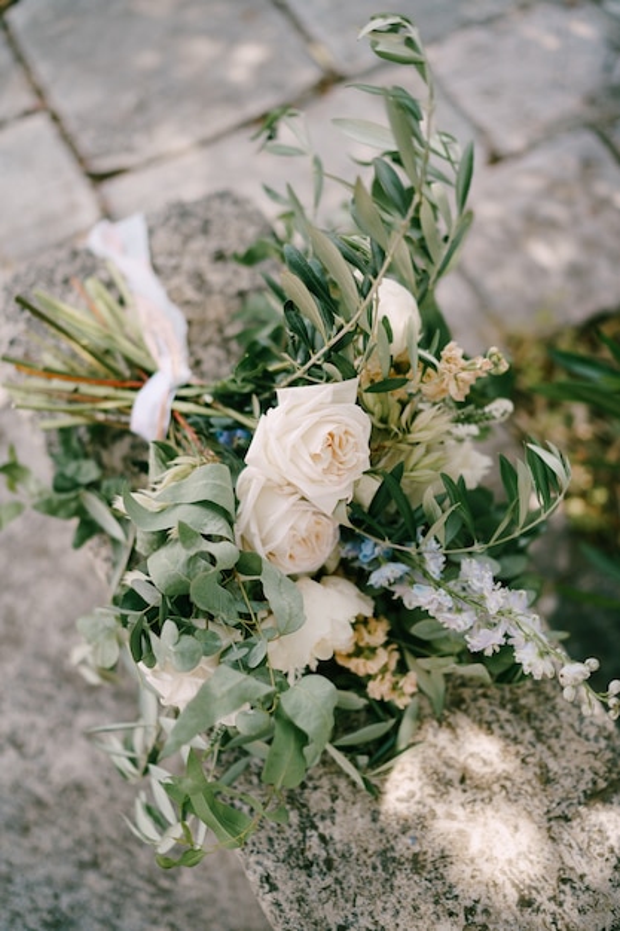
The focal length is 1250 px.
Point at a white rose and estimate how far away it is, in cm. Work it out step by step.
Location: (314, 442)
Edge pixels: (302, 494), (327, 384)
Apparent size = √((327 − 302)² + (494 − 384)²) = 113 px
True size ≈ 7.8 cm
Depth = focal length × true size ÷ apparent size = 1250 × 7.8 ÷ 113 = 86.3 cm
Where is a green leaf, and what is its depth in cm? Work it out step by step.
Location: (214, 705)
Edge pixels: (161, 754), (252, 677)
Apparent size = √((252 − 161)² + (754 − 677)²) = 119 px
True size ≈ 7.8 cm
Depth = focal length × true size ÷ apparent size = 1250 × 7.8 ÷ 119 = 81.9 cm
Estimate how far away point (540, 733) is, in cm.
102.6
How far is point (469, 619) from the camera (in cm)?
89.8
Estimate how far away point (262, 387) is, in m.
1.026
